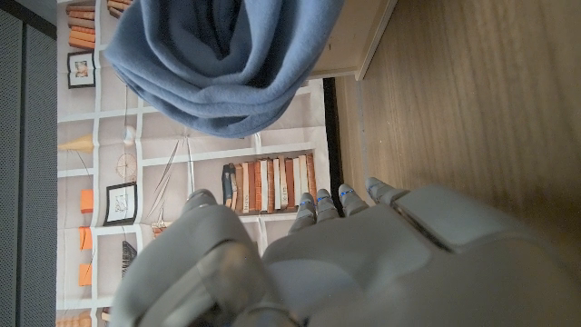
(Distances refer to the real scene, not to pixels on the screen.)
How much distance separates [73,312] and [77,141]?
0.45 metres

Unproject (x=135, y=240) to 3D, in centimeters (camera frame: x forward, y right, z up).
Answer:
(56.5, -43.7, -17.2)

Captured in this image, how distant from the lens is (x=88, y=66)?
2.063ft

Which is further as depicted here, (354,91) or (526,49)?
(354,91)

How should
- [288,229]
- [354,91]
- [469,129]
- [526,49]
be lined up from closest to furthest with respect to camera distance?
[526,49] < [469,129] < [354,91] < [288,229]

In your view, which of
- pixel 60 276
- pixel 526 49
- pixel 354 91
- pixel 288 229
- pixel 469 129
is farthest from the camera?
pixel 60 276

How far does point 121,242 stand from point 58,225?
204mm

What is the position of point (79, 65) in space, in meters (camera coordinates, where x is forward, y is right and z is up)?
(0.632, -0.666, 0.311)

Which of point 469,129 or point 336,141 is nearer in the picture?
point 469,129

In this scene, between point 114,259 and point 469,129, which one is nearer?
point 469,129

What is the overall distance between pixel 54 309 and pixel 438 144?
3.186 ft

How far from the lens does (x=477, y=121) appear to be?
114 millimetres

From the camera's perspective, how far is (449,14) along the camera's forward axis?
129mm

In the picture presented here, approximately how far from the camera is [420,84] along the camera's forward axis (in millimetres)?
166

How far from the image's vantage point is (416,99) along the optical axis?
174 mm

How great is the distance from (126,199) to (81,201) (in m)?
0.14

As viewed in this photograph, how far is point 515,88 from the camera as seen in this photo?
3.62 inches

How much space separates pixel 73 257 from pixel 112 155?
286 millimetres

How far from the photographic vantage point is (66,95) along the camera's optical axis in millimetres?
628

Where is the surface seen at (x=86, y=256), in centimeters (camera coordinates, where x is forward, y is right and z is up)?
(57.4, -58.4, -21.7)

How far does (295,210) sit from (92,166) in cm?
61.7

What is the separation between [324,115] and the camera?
21.72 inches

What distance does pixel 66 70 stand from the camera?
63.5 cm
